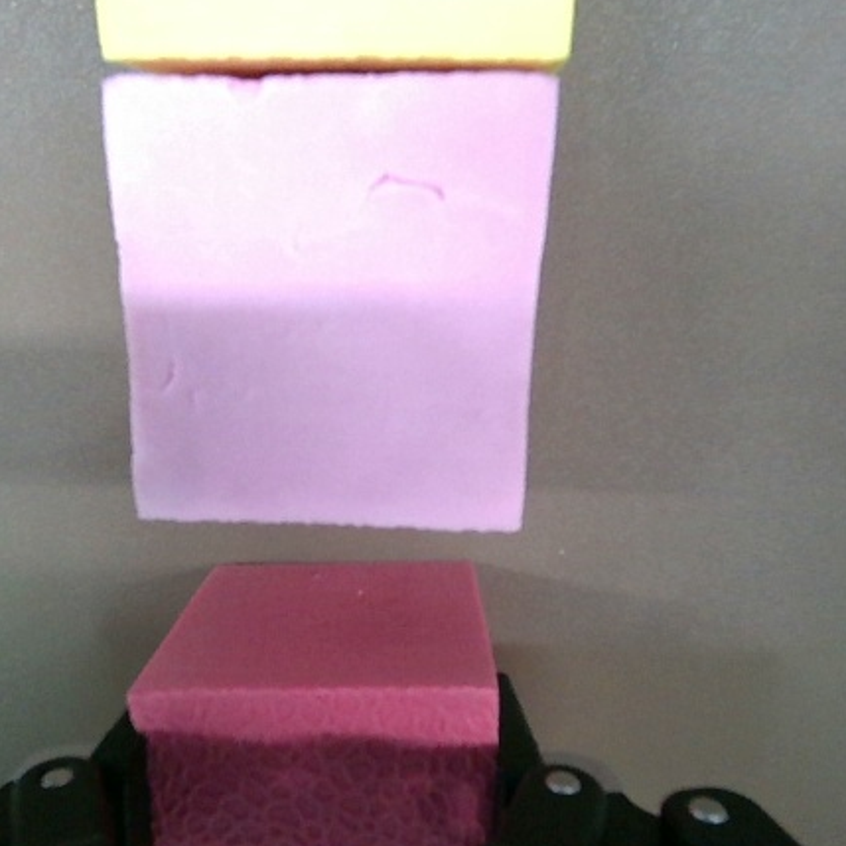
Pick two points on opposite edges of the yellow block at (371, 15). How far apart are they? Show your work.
Physical size ≈ 5.8 cm
Edge pixels: (97, 15), (572, 15)
Size in pixels = 572 - 97 = 475 px
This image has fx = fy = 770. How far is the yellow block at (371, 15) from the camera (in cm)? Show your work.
Distance = focal length × physical size / size in pixels = 770 × 5.8 / 475 = 9.4 cm
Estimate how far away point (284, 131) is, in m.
0.097
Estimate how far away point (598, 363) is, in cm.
15.9
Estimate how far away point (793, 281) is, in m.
0.150
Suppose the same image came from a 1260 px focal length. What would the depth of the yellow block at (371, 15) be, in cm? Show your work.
Distance = focal length × physical size / size in pixels = 1260 × 5.8 / 475 = 15.4 cm
